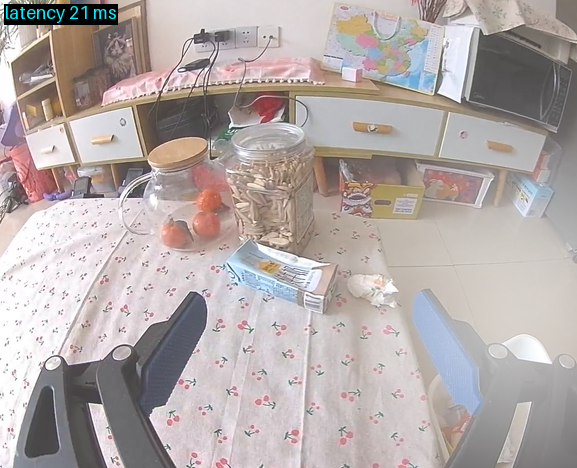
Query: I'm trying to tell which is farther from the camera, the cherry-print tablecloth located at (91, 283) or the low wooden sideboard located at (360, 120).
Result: The low wooden sideboard.
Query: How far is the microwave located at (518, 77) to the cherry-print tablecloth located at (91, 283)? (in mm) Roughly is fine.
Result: 1165 mm.
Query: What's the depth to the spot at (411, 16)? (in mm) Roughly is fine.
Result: 703 mm.
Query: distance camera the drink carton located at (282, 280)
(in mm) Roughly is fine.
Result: 290 mm.
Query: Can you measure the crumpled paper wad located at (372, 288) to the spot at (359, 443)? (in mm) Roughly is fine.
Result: 169 mm.
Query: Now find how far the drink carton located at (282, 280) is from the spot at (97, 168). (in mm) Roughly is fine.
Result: 1119 mm.
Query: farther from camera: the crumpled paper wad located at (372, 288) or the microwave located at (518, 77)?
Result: The microwave.
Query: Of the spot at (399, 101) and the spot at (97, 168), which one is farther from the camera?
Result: The spot at (97, 168).
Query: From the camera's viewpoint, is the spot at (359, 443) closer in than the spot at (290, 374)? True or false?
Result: True.
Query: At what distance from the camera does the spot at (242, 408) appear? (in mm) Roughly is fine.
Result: 219 mm.
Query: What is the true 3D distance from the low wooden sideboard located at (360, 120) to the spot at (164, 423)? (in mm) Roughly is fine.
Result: 850 mm.
